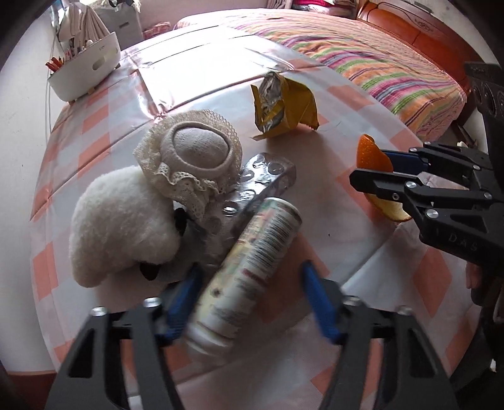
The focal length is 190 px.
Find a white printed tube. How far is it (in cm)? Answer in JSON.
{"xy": [252, 259], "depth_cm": 9.7}
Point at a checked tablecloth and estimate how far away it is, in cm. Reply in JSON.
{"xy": [205, 73], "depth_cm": 23.6}
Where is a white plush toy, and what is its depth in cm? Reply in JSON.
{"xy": [126, 221], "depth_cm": 9.0}
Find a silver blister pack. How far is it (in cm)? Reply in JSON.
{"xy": [265, 177], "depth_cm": 13.2}
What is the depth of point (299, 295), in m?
0.12
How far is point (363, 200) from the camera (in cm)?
14.4
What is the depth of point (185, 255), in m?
0.13
